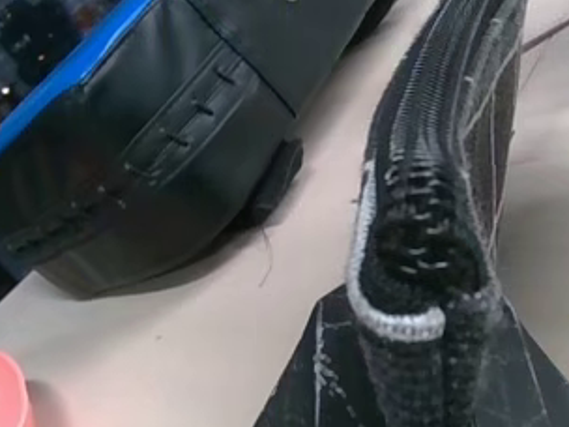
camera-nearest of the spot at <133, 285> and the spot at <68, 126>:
The spot at <68, 126>.
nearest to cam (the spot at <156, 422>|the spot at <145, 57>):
The spot at <156, 422>.
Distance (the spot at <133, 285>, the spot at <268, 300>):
6.1 inches.
